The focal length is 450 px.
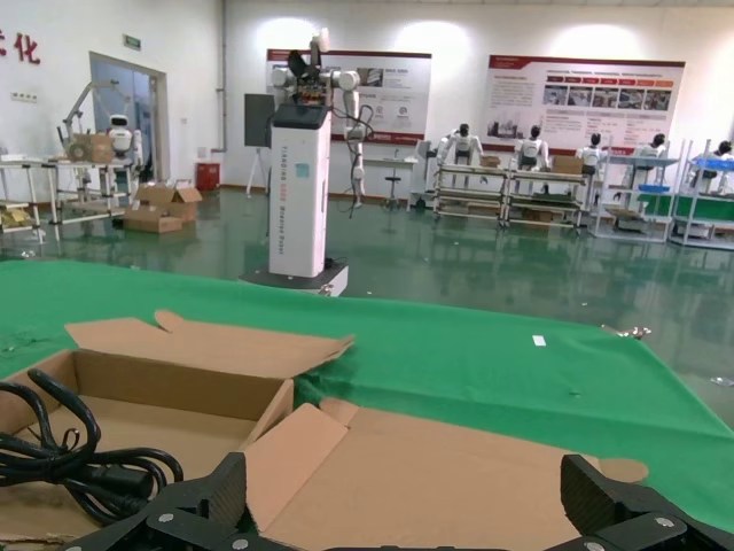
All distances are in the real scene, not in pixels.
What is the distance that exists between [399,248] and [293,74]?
2419 mm

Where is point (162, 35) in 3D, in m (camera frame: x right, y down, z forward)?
(-2.777, -3.257, 5.957)

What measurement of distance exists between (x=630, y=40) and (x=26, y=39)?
6.968 m

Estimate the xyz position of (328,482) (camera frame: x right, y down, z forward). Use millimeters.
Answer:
(-33, 165, 362)

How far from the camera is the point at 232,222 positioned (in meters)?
5.481

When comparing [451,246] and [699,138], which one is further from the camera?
[699,138]

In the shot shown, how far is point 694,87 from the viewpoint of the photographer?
5.702 meters

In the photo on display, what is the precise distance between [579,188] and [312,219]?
4.634 metres

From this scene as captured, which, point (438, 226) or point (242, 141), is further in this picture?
point (242, 141)

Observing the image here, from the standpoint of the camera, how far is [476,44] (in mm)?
6075

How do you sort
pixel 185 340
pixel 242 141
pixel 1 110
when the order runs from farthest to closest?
pixel 242 141 → pixel 1 110 → pixel 185 340

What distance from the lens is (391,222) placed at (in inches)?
229.15

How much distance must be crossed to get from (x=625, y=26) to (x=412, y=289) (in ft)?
16.269

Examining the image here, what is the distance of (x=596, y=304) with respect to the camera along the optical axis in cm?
338.7

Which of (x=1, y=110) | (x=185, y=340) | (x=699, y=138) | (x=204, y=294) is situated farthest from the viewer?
(x=699, y=138)

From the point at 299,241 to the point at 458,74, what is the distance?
476.9cm

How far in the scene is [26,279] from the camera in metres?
0.828

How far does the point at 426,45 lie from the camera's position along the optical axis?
6.182 metres

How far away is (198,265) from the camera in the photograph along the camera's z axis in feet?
12.567

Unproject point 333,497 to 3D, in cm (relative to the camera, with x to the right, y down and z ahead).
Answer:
(-2.8, 16.9, 34.4)

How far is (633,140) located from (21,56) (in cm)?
727.1

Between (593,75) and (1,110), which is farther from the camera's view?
(593,75)

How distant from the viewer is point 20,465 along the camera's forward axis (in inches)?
13.17
